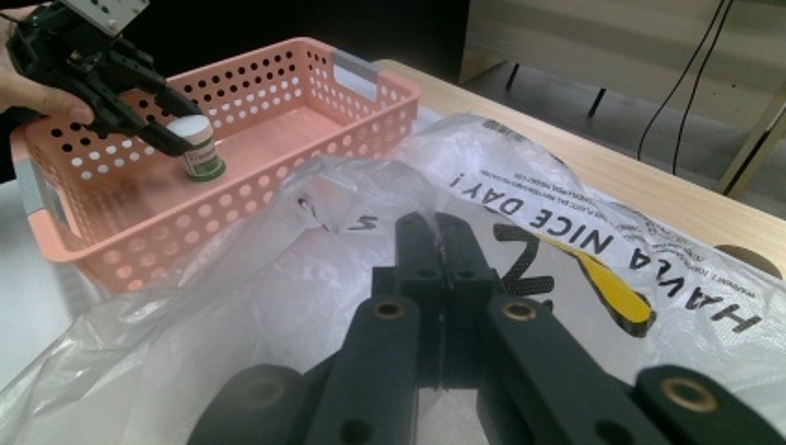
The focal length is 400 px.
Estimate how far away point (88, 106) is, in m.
0.310
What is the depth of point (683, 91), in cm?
120.1
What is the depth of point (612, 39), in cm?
128.1
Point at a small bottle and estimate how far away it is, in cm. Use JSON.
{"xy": [191, 127], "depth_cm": 38.2}
